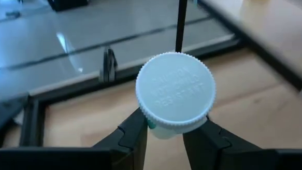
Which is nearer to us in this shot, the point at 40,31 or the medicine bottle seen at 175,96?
medicine bottle seen at 175,96
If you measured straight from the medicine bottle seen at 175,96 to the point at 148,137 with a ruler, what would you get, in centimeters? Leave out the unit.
17.7
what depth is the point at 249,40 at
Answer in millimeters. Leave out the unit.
326
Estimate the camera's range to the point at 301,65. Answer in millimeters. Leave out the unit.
281
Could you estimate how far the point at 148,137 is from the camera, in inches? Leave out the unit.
8.8
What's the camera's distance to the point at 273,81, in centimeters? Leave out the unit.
26.5
